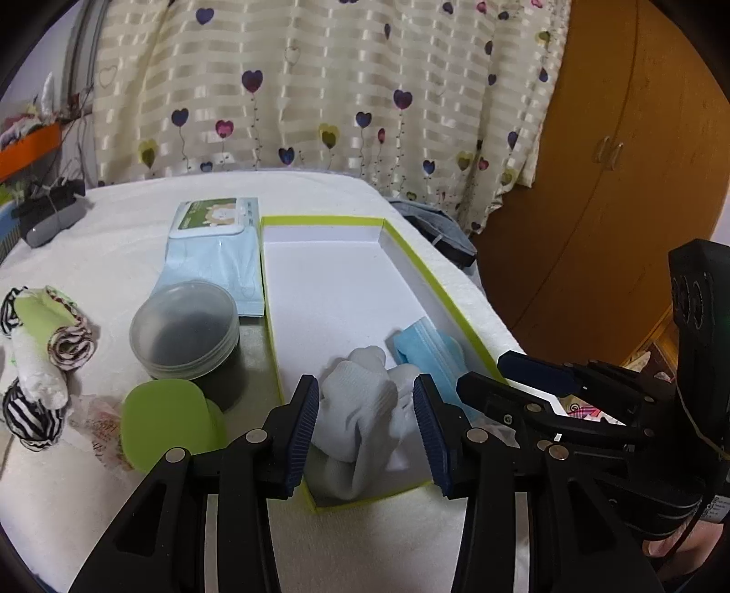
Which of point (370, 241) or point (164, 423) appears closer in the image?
point (164, 423)

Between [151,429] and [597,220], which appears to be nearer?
[151,429]

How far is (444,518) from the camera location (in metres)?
0.136

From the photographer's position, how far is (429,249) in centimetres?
38.0

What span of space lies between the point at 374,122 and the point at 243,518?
0.819 metres

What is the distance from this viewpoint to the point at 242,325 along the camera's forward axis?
0.213m

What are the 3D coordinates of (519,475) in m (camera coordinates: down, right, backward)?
(0.048, 0.044, -0.061)

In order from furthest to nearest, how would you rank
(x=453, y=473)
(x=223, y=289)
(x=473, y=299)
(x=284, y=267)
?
1. (x=473, y=299)
2. (x=284, y=267)
3. (x=223, y=289)
4. (x=453, y=473)

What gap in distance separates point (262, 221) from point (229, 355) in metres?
0.191

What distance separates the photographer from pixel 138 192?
0.351 m

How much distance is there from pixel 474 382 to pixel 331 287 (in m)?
0.173

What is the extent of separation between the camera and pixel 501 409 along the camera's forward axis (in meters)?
0.116

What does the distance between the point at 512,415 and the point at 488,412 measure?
1.5 cm

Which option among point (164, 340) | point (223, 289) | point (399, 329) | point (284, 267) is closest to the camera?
point (164, 340)

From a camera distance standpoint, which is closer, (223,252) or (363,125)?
(223,252)

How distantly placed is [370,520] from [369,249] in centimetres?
28.5

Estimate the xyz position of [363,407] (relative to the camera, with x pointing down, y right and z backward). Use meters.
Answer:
(0.049, -0.001, -0.135)

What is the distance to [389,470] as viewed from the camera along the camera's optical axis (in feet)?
0.503

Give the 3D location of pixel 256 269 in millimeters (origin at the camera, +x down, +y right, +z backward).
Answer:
(-29, -81, -197)

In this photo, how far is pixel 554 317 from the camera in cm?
80.3

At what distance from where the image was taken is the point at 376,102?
60.7 centimetres

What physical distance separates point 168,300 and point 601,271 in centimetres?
96.4

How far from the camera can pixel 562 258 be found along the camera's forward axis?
2.450 ft
